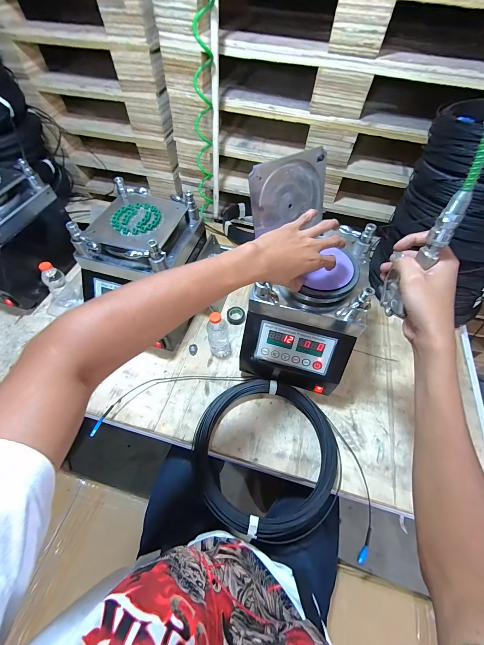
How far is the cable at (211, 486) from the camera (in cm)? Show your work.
Edge pixels: (264, 379), (264, 544)
True span ≈ 34.4 cm
Apparent span = 544 − 379 = 165 px
Focal length ≈ 260 px
Distance from the camera = focal length × true span / apparent span = 260 × 34.4 / 165 = 54.2 cm
